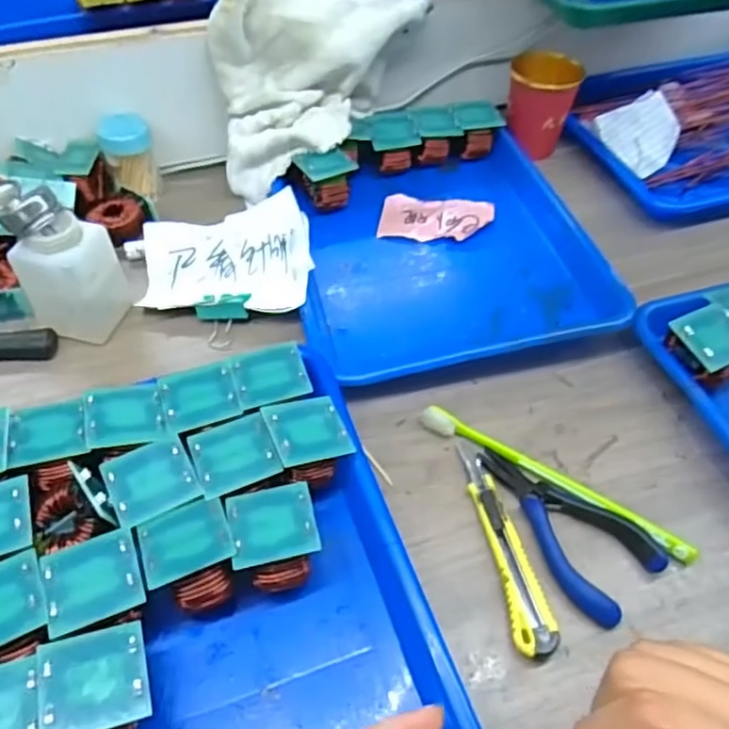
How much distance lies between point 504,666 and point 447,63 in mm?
588

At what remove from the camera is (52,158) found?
0.577m

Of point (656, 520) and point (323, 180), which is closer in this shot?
point (656, 520)

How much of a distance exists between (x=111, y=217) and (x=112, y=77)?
12.5 centimetres

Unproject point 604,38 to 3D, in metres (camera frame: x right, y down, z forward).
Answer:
(0.352, -0.480, 0.932)

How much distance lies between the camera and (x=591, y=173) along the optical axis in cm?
69.1

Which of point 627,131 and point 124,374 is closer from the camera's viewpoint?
point 124,374

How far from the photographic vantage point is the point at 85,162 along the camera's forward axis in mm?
567

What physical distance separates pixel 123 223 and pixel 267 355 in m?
0.236

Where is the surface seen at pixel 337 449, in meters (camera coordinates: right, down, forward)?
(-0.016, 0.052, 0.388)

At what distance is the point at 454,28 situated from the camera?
65.4 centimetres

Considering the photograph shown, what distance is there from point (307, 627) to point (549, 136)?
0.548m

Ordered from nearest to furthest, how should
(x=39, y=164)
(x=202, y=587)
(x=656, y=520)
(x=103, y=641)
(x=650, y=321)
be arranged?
(x=103, y=641), (x=202, y=587), (x=656, y=520), (x=650, y=321), (x=39, y=164)

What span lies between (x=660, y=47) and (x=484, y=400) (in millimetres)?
712

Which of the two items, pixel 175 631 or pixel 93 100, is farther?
pixel 93 100

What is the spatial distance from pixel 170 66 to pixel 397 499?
0.443m

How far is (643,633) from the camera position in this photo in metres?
0.363

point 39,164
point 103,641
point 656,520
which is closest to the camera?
point 103,641

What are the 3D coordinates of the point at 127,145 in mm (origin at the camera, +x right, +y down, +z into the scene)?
(-216, -200, 579)

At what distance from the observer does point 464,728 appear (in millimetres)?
304

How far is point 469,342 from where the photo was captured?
19.69 inches

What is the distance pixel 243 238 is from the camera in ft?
1.743

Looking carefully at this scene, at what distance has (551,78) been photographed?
2.150 ft
